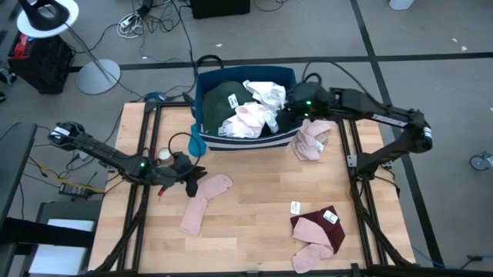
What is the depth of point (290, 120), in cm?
73.7
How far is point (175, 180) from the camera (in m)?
0.858
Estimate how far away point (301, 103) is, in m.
0.716
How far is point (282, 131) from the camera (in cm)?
74.7
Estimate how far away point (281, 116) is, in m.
0.722
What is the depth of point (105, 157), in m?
0.756
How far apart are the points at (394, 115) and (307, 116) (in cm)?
22.1
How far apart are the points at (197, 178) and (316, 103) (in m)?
0.520
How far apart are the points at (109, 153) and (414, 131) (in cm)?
87.9
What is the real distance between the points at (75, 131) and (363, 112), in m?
0.850
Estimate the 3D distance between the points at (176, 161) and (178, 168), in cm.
2.9
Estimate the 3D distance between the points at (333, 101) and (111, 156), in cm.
67.9
